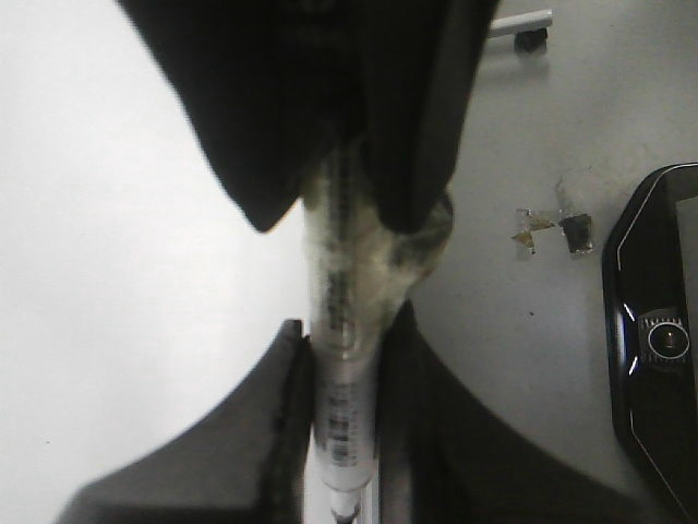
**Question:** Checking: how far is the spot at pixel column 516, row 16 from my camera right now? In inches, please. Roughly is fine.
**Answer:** Around 39 inches

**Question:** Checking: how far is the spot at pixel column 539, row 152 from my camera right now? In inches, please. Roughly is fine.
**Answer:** Around 39 inches

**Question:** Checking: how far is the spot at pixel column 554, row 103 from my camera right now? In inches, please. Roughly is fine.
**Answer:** Around 40 inches

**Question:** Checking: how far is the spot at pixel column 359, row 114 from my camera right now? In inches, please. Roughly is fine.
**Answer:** Around 3 inches

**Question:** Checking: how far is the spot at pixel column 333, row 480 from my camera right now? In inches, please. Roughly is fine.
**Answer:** Around 4 inches

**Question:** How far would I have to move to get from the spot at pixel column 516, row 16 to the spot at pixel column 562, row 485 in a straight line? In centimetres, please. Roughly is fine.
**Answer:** Around 106 centimetres

